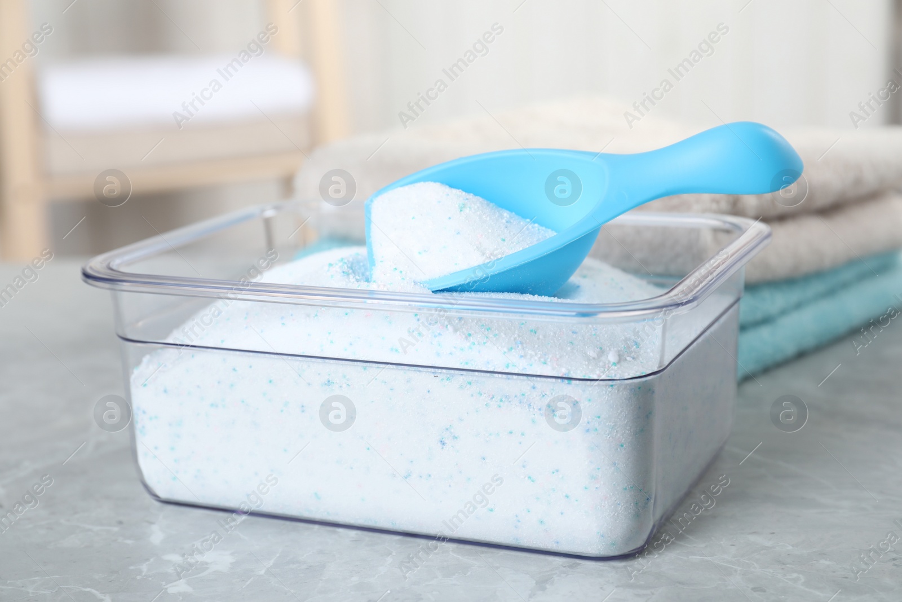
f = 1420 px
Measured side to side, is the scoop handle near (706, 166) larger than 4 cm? No
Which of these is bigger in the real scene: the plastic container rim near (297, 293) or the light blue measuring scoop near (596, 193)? plastic container rim
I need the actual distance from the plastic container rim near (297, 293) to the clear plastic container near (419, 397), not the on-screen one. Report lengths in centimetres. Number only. 6.2
